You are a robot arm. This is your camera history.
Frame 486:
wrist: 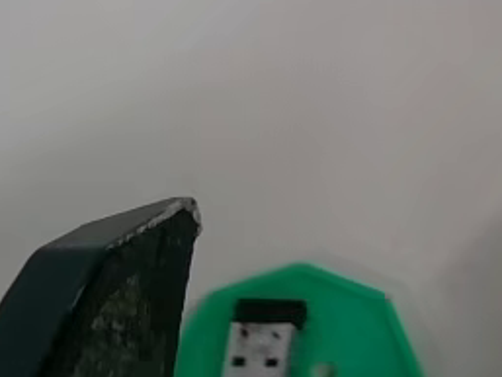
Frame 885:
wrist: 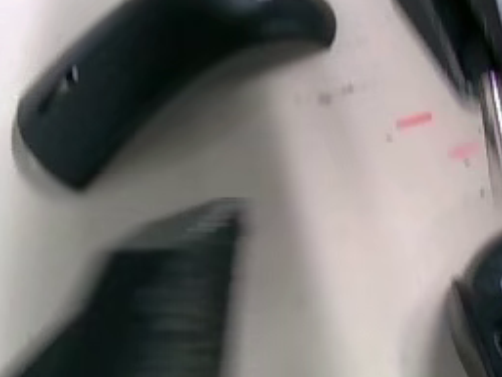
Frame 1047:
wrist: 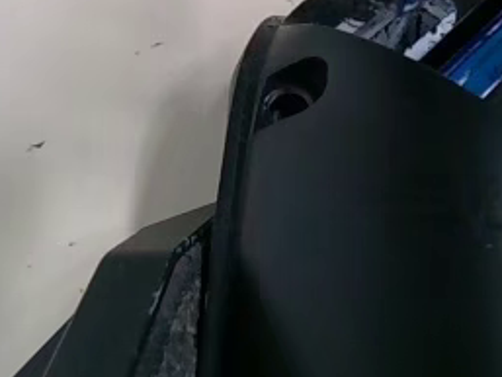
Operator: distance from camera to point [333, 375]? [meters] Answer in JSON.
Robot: {"result_m": 0.072}
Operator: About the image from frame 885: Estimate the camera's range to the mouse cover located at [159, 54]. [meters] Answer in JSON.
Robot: {"result_m": 0.260}
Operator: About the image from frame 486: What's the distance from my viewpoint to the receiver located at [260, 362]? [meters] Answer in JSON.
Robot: {"result_m": 0.144}
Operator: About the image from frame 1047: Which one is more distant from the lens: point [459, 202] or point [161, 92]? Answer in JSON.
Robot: {"result": "point [161, 92]"}
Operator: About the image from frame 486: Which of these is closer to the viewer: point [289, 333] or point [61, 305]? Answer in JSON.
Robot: {"result": "point [61, 305]"}
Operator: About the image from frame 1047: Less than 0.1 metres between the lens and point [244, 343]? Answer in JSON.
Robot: {"result": true}
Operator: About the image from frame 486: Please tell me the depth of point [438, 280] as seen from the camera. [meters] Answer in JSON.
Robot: {"result_m": 0.160}
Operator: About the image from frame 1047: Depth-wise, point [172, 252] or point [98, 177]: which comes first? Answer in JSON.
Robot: {"result": "point [172, 252]"}
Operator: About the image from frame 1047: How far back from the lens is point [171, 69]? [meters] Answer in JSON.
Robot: {"result_m": 0.129}
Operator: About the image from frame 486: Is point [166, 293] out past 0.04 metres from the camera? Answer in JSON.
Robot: {"result": true}
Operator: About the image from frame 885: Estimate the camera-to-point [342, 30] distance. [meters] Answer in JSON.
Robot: {"result_m": 0.276}
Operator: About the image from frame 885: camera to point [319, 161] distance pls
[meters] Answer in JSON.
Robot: {"result_m": 0.241}
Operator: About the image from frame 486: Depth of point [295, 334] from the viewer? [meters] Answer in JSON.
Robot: {"result_m": 0.148}
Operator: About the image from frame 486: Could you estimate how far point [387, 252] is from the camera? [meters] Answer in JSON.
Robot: {"result_m": 0.167}
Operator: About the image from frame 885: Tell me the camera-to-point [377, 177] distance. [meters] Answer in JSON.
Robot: {"result_m": 0.230}
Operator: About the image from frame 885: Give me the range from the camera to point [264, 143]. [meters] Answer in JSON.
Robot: {"result_m": 0.252}
